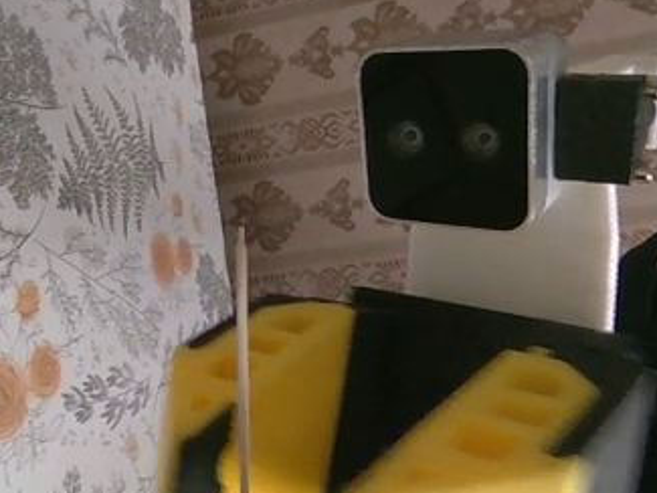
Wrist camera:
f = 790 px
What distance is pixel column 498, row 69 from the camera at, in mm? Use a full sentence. The z-distance from the camera to pixel column 498, row 69 is 172 mm.
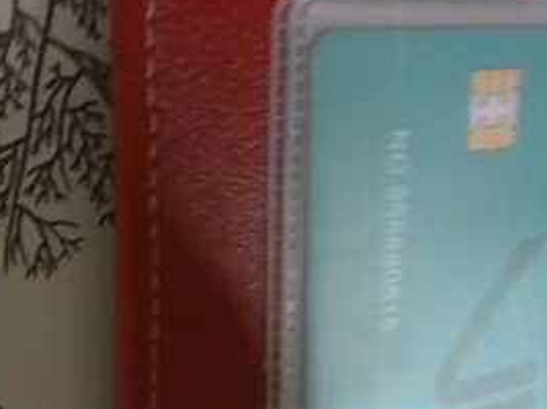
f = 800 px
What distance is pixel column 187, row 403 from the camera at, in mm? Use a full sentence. The z-distance from the camera to pixel column 187, row 403 is 96 mm.
